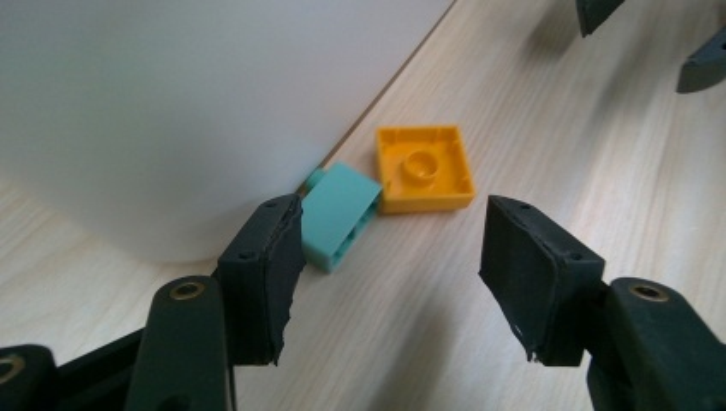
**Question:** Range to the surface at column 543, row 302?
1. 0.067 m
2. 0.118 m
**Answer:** 1

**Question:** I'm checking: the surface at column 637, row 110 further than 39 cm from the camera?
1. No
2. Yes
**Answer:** 1

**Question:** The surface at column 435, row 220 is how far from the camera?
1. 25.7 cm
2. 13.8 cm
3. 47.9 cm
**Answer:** 2

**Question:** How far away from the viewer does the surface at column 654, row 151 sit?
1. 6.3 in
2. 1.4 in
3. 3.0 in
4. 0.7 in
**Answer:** 1

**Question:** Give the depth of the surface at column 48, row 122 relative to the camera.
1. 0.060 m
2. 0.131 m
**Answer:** 1

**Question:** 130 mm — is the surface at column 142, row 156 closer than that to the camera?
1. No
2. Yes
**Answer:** 2

